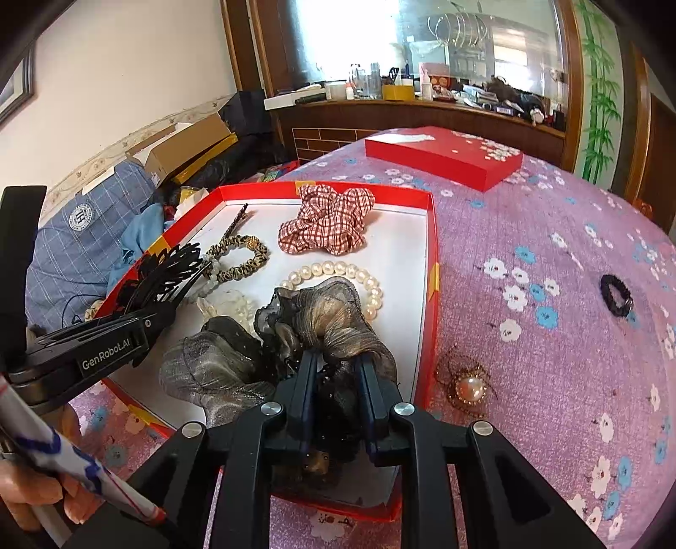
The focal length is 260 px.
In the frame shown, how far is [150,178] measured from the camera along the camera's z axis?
82.6 cm

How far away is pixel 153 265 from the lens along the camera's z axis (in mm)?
175

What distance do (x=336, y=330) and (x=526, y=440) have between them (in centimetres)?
12.5

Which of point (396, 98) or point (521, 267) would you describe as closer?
point (521, 267)

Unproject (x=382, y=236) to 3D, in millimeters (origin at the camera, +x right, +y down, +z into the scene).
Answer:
(44, -49, 226)

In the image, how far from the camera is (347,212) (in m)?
0.20

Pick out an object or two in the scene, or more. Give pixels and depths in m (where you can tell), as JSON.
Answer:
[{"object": "black hair tie", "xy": [617, 295]}, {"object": "pearl brooch", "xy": [467, 387], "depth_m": 0.123}, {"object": "dark organza scrunchie", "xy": [304, 333], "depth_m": 0.118}, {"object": "closed red box", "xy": [444, 156], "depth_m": 0.315}]

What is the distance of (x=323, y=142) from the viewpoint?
3.096 ft

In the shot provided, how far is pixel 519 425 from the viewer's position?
0.10 m

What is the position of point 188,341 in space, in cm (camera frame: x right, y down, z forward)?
(-6.6, 2.3, 10.2)

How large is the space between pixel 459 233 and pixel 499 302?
93 mm

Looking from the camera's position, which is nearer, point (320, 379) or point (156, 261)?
point (320, 379)

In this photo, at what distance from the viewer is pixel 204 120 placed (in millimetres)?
764

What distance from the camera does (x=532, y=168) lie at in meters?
0.37

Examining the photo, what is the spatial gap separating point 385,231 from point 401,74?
0.82m

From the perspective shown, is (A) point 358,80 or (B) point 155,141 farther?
(B) point 155,141

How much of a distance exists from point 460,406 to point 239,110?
1370mm

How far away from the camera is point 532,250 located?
0.20 m
